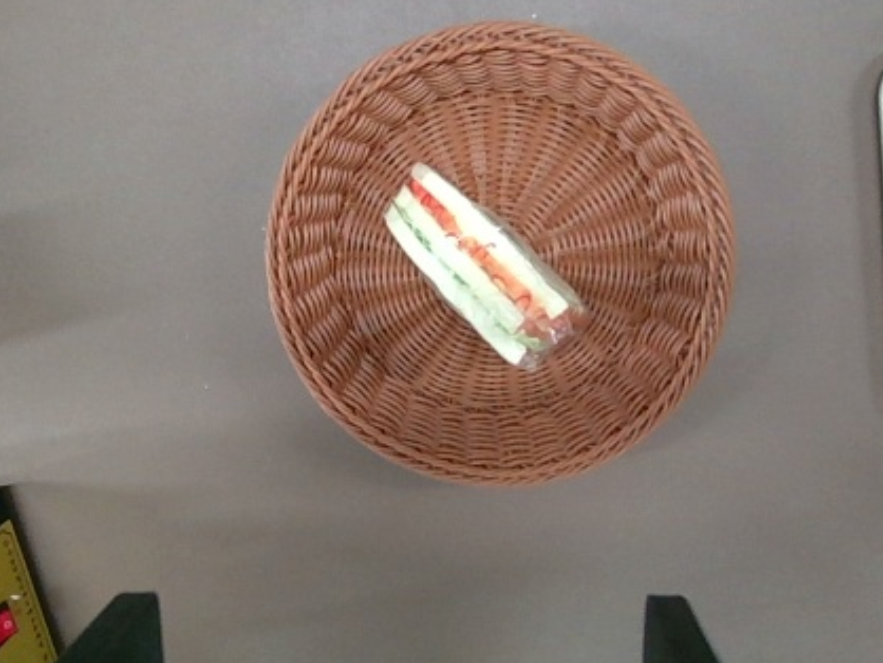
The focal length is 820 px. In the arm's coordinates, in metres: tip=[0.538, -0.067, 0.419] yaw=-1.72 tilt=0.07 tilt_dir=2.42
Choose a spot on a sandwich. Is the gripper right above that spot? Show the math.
Sandwich: at (482, 262)
Where the gripper would land: (467, 313)
Offset right in the image ≈ 0.009 m
Offset up in the image ≈ 0.028 m
Image right, in the arm's axes = (cos(yaw), sin(yaw)) = (cos(-1.72), sin(-1.72)) = (-0.149, -0.989)
Image up, in the arm's axes = (-sin(yaw), cos(yaw)) = (0.989, -0.149)
Move = offset right × image right + offset up × image up = 0.009 × (-0.149, -0.989) + 0.028 × (0.989, -0.149) = (0.026, -0.013) m
Goal = tip + move = (0.538, -0.067) + (0.026, -0.013) = (0.564, -0.080) m
Distance to move = √(0.026² + (-0.013)²) = 0.029 m
Lined up (within 0.02 m)? 0.029 ≥ 0.02, so no
